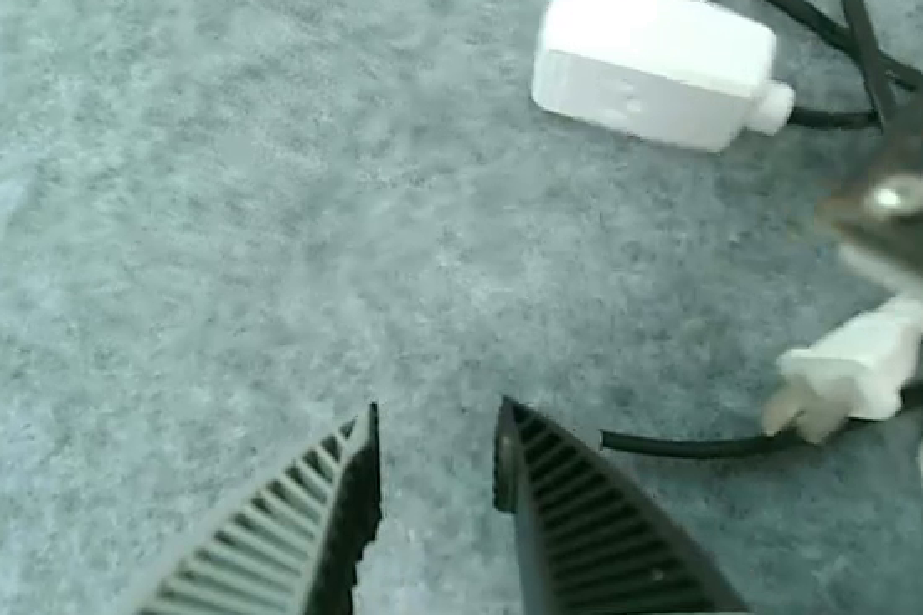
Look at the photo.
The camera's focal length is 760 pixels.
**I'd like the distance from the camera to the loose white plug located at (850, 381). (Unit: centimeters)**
14

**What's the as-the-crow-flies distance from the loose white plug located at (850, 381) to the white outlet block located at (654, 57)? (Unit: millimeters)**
70

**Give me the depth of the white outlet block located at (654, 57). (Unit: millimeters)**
147

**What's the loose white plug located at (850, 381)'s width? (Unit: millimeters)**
18

